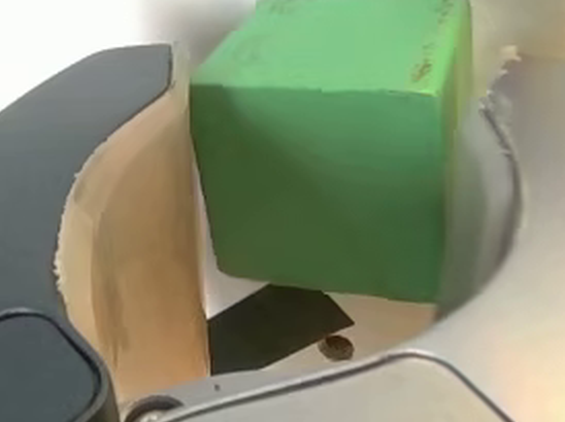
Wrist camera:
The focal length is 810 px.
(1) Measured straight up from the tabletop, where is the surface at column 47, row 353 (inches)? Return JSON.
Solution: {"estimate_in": 4.2}
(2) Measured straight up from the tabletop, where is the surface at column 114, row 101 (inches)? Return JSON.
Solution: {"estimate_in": 2.7}
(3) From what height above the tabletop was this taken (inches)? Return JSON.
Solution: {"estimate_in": 5.8}
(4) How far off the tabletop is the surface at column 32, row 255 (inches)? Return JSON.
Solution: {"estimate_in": 3.8}
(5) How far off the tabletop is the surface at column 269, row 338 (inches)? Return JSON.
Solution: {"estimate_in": 0.0}
